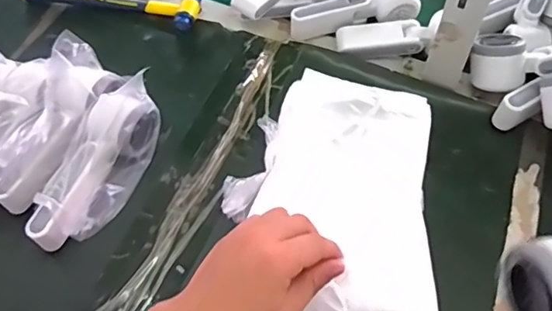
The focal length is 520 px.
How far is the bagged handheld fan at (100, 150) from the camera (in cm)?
51.7
